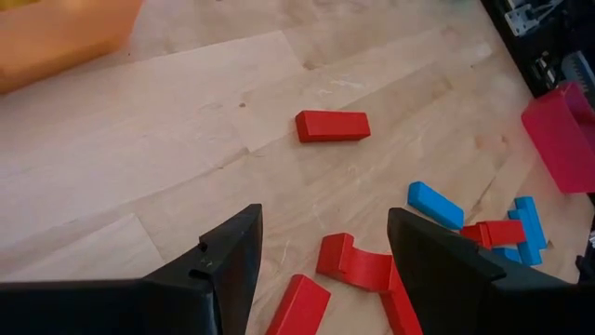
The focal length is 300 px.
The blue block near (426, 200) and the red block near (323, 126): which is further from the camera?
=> The blue block
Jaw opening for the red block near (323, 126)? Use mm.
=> 27 millimeters
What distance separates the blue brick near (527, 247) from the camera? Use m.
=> 0.407 meters
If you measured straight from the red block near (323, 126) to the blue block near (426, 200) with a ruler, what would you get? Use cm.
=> 14.2 centimeters
